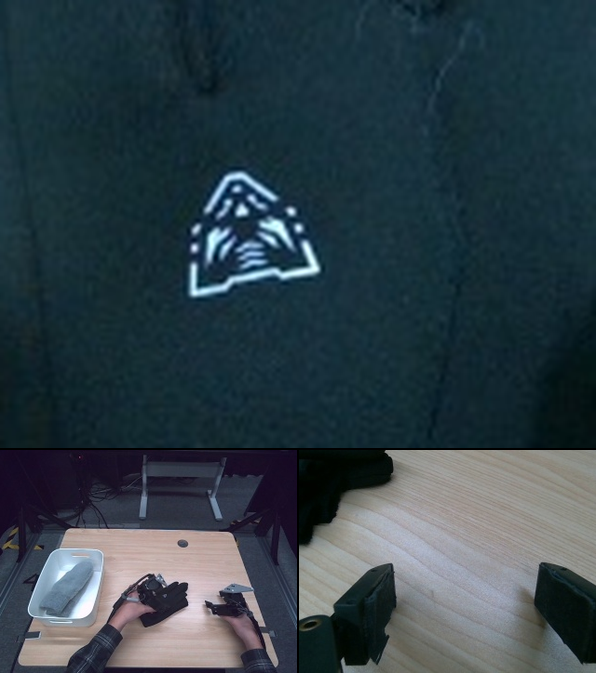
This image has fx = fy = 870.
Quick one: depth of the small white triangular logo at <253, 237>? around 0.109 meters
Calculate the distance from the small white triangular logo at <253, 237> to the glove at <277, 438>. around 0.025 meters
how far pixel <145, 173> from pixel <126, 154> around 0.004 meters
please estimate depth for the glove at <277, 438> around 0.099 meters
